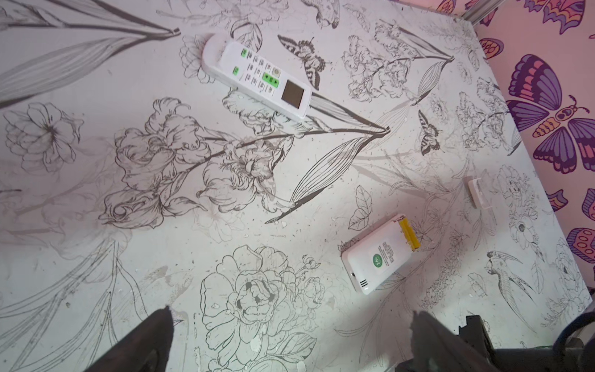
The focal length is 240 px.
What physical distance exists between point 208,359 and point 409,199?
34.2 centimetres

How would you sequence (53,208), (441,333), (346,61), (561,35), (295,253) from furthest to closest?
(561,35)
(346,61)
(295,253)
(53,208)
(441,333)

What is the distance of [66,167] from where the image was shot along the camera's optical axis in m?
0.217

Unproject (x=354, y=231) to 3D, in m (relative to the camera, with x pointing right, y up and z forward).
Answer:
(0.076, -0.058, 0.339)

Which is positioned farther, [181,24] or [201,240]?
[181,24]

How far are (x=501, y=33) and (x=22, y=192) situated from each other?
1.011 m

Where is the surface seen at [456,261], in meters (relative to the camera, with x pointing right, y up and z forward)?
(0.260, -0.117, 0.409)

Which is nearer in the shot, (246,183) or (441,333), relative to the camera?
(441,333)

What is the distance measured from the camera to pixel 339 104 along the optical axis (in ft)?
1.280

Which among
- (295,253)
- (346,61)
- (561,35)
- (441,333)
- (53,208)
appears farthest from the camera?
(561,35)

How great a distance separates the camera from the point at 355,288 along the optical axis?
1.032ft

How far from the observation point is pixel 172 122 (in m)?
0.270

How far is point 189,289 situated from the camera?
9.25 inches

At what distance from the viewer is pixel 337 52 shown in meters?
0.421

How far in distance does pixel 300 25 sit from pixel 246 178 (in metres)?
0.267

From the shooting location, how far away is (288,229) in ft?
0.970

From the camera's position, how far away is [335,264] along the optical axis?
1.025ft

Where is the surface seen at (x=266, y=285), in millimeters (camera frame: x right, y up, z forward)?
(-35, -102, 268)

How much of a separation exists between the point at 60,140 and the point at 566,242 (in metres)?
0.944

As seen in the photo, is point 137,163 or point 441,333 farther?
point 137,163

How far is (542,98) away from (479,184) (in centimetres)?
35.5

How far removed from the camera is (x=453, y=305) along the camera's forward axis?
1.251 ft

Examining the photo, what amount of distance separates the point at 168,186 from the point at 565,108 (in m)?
0.870
